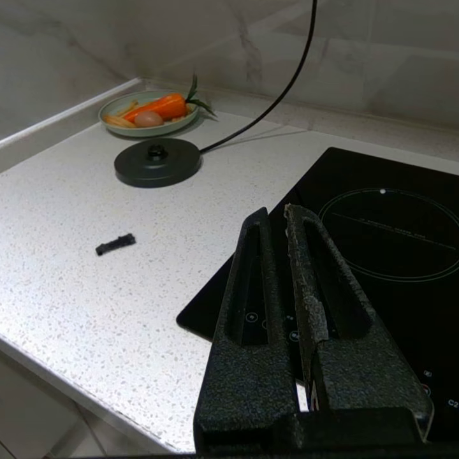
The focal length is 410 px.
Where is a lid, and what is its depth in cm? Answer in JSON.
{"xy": [157, 161], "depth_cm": 66.1}
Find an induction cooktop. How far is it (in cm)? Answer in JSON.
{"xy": [426, 227], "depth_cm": 52.7}
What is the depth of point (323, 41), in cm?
67.4
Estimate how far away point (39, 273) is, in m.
0.49
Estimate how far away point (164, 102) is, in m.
0.78
